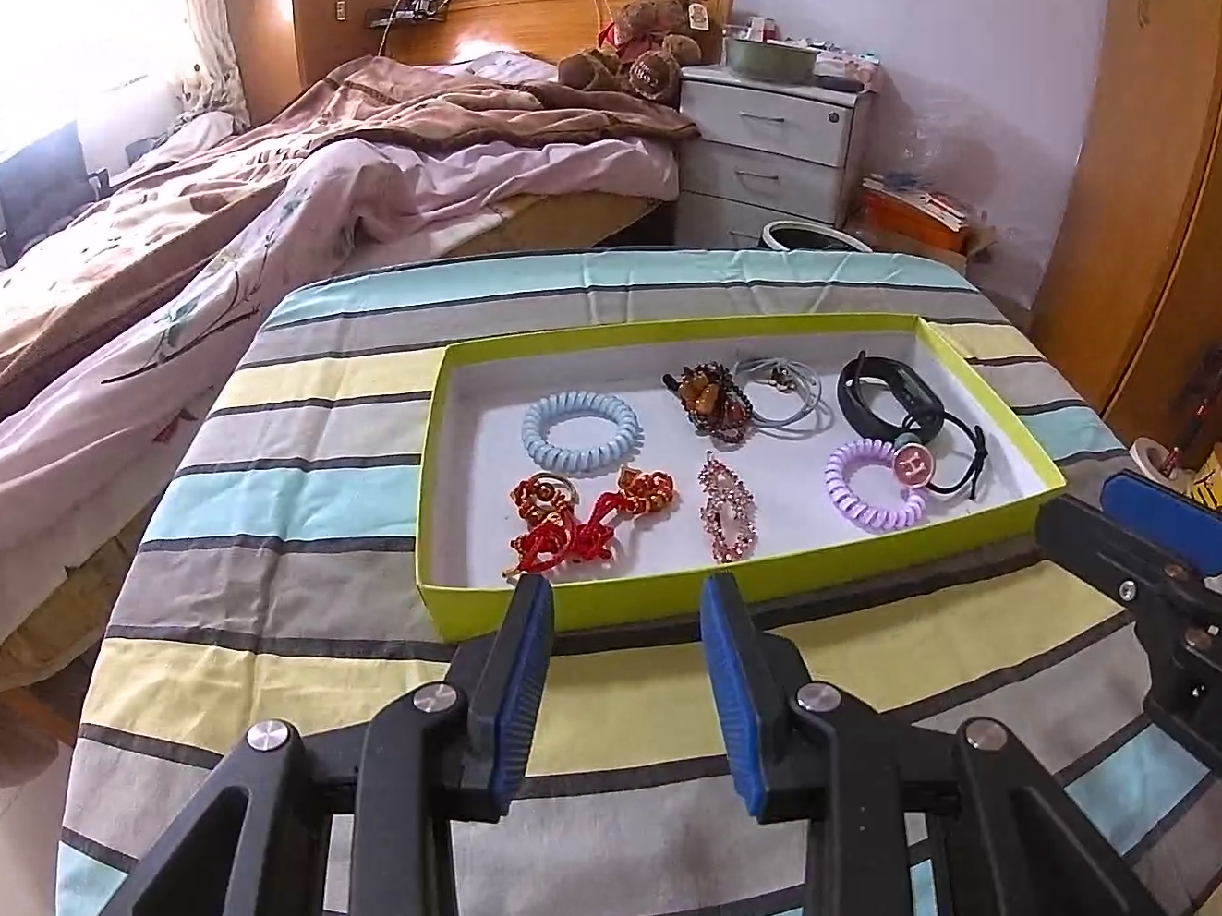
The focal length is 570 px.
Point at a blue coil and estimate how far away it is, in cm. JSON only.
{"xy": [569, 461], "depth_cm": 25.1}
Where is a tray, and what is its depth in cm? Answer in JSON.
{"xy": [487, 386], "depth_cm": 29.1}
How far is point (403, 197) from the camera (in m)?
0.725
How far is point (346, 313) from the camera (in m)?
0.364
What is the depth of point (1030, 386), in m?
0.322
